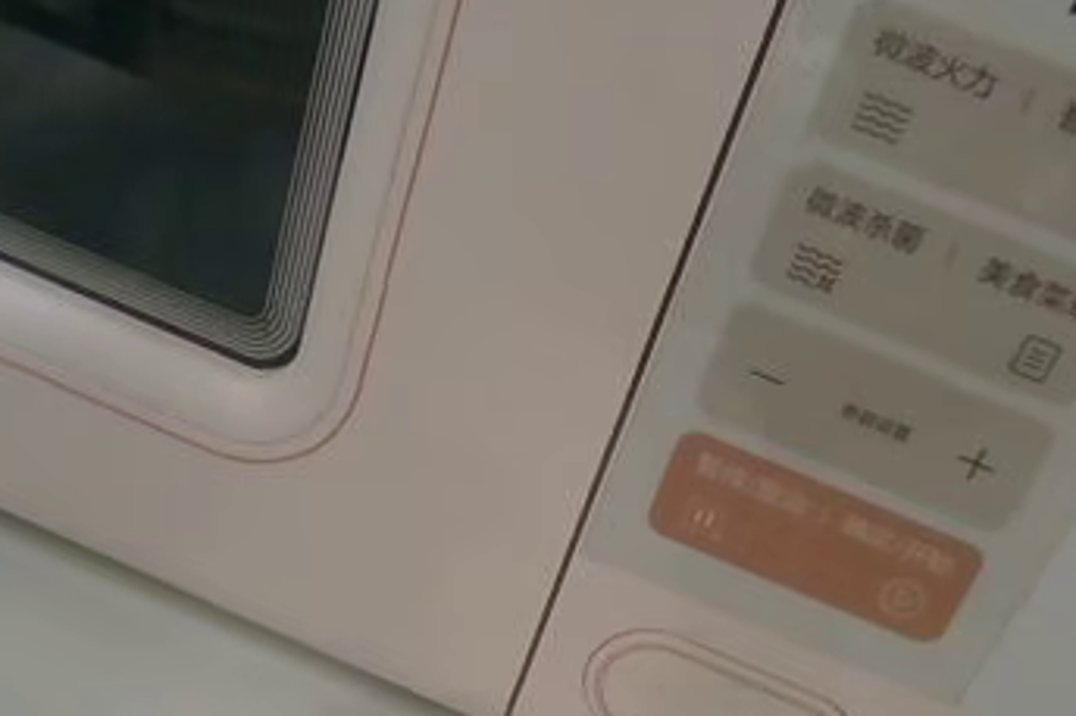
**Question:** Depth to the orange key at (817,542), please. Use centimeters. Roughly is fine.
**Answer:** Maybe 23 centimeters.

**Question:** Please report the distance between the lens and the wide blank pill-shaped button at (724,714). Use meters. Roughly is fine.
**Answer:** About 0.25 meters from the camera.

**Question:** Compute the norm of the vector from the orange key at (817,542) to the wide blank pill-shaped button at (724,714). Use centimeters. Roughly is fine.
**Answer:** Just about 5 centimeters.

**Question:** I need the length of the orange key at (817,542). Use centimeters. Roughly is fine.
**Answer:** 6 centimeters.

